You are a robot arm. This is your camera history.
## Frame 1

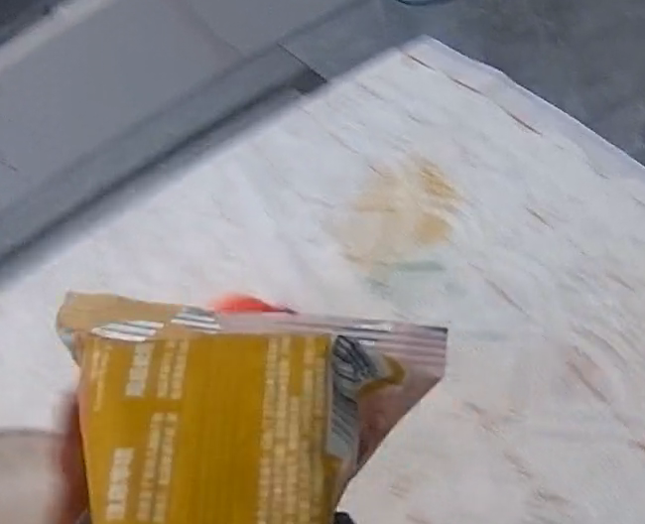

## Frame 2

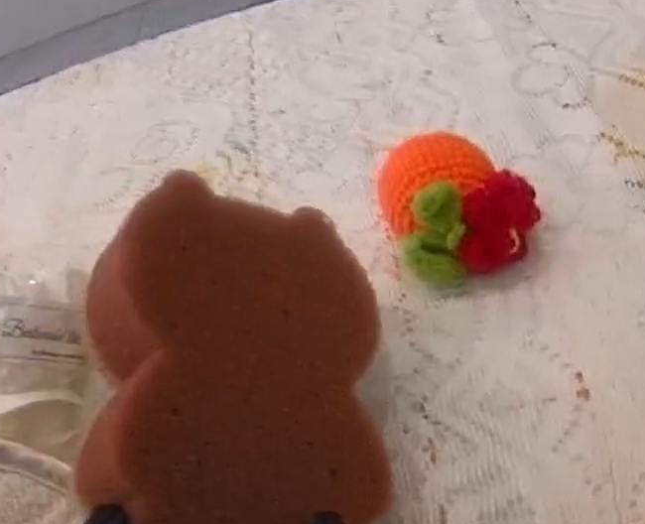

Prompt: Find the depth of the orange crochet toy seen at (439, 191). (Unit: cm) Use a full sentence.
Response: Along the camera's viewing axis, the orange crochet toy seen at (439, 191) is 22.7 cm out.

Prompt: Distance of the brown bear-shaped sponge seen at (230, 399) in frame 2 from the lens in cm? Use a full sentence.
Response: Seen from the camera, the brown bear-shaped sponge seen at (230, 399) in frame 2 lies at a depth of 13.3 cm.

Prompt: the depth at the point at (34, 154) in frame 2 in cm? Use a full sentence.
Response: The camera sees the point at (34, 154) in frame 2 at a depth of 38.8 cm.

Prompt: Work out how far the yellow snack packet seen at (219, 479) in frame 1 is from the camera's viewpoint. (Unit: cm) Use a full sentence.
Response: The z-distance from the camera to the yellow snack packet seen at (219, 479) in frame 1 is 11.4 cm.

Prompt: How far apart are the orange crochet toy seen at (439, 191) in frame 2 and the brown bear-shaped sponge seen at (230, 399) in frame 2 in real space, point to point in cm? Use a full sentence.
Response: The real-world distance between the orange crochet toy seen at (439, 191) in frame 2 and the brown bear-shaped sponge seen at (230, 399) in frame 2 is approximately 11.7 cm.

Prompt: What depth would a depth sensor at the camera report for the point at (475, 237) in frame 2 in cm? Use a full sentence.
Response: The depth of the point at (475, 237) in frame 2 is 23.3 cm.

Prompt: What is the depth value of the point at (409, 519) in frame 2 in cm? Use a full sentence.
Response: The distance from the camera to the point at (409, 519) in frame 2 is 19.3 cm.

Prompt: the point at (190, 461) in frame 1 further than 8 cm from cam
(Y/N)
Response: Y.

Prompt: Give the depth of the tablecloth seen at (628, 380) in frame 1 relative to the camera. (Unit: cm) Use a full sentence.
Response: Along the camera's viewing axis, the tablecloth seen at (628, 380) in frame 1 is 30.9 cm out.

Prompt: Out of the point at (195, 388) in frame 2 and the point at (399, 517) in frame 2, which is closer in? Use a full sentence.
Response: The point at (195, 388) in frame 2 and the point at (399, 517) in frame 2 differ in depth, and the closer of them is the point at (195, 388) in frame 2.

